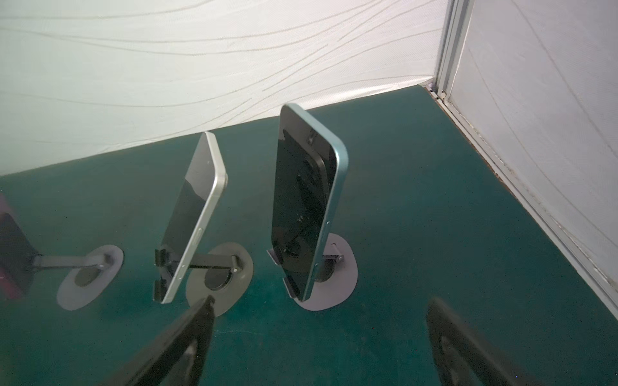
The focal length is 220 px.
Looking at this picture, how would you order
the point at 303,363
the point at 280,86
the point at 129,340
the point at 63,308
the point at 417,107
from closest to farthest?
the point at 303,363
the point at 129,340
the point at 63,308
the point at 417,107
the point at 280,86

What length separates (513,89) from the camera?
32.9 cm

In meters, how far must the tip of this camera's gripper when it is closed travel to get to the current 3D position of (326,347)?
0.15

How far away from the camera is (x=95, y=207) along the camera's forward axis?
1.338 feet

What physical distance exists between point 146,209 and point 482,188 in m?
0.54

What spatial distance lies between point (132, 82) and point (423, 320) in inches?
25.45

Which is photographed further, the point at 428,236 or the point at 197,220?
the point at 428,236

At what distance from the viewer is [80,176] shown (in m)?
0.48

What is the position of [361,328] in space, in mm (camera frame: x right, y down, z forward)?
(46, 134, 221)

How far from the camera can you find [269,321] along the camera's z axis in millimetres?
239

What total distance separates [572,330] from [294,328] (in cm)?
25.6

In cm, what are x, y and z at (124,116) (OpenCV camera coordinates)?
(-45.1, -15.7, 50.7)

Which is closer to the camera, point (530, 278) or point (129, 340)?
point (530, 278)

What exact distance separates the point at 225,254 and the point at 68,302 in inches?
8.50

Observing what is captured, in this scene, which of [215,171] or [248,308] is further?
[248,308]

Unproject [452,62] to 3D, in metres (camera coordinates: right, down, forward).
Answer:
(0.282, -0.244, 0.450)

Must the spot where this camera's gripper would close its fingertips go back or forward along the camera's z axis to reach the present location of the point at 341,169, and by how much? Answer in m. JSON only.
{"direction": "forward", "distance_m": 0.040}

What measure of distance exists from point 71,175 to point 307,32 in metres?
0.59

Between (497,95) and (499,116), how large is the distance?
35 mm

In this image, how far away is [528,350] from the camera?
191 mm

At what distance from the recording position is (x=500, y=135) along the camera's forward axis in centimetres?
35.6

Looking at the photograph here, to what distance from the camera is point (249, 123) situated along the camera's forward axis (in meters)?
0.50

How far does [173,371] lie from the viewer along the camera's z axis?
0.08 meters

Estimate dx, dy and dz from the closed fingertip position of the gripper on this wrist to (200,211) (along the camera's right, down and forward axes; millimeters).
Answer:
(-95, -33, 81)

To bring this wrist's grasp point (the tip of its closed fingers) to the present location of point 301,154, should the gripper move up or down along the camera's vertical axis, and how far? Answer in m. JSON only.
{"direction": "up", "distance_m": 0.074}

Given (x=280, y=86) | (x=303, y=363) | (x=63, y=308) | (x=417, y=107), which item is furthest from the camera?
(x=280, y=86)

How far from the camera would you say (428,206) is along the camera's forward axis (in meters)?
0.29
